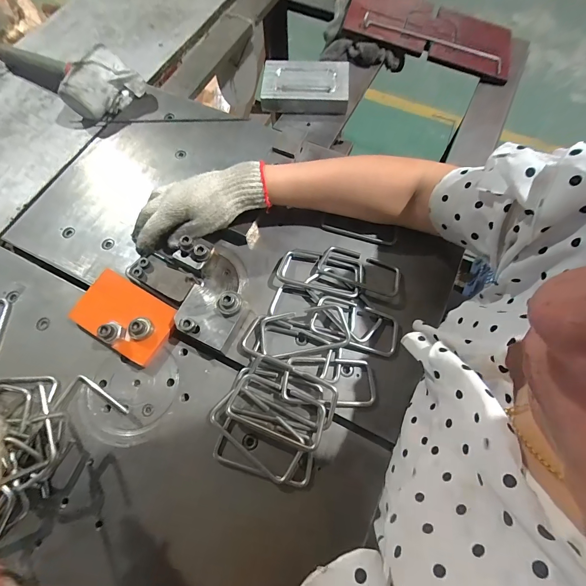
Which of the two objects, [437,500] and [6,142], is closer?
[437,500]

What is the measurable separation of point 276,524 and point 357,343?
0.675ft

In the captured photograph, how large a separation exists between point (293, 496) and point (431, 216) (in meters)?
0.349

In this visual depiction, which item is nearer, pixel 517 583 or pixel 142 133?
pixel 517 583

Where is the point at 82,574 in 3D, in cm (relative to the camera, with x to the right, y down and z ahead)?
(-20.7, 27.7, 30.7)

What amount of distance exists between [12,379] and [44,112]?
1.546ft

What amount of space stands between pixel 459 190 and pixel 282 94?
1.108ft

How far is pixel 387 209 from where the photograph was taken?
0.406 meters

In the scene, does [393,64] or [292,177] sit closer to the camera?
[292,177]

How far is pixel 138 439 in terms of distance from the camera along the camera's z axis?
344 millimetres

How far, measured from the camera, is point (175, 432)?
34.7 cm

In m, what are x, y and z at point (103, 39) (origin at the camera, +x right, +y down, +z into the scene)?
(-0.383, -0.511, 0.630)

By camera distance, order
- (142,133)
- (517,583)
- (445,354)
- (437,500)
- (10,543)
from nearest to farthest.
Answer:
(517,583)
(437,500)
(445,354)
(10,543)
(142,133)

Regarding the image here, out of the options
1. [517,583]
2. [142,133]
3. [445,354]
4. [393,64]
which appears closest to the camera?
[517,583]

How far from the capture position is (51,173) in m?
0.500

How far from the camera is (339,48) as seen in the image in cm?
57.4

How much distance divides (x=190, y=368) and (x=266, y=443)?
124 mm

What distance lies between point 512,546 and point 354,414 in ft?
0.609

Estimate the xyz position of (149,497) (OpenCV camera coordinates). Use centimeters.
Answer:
(-14.9, 21.2, 32.5)

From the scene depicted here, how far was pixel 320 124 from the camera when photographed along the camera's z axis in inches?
20.61

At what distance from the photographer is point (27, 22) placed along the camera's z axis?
0.914 metres

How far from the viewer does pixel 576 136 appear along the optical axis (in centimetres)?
200.1

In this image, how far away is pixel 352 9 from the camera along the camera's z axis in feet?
1.988
